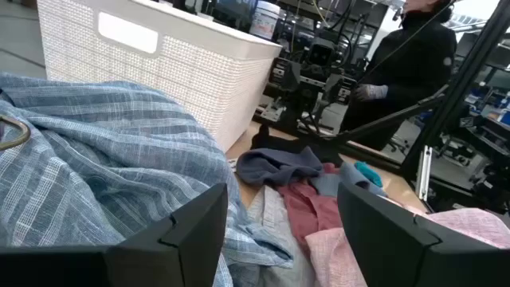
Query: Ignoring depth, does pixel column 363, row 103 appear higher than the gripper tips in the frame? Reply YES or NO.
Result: YES.
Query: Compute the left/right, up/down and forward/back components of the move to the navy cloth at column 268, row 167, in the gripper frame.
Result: Right by 8 mm; down by 133 mm; forward by 316 mm.
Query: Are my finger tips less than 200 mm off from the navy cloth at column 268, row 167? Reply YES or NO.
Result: NO.
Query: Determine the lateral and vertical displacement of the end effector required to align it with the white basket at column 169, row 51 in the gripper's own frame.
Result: Left by 116 mm; up by 57 mm.
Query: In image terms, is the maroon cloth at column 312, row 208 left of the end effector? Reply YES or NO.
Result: NO.
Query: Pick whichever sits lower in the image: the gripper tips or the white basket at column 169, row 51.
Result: The gripper tips.
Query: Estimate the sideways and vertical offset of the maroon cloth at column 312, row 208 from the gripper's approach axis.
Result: Right by 75 mm; down by 171 mm.
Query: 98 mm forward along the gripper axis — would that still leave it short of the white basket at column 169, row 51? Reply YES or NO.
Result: YES.
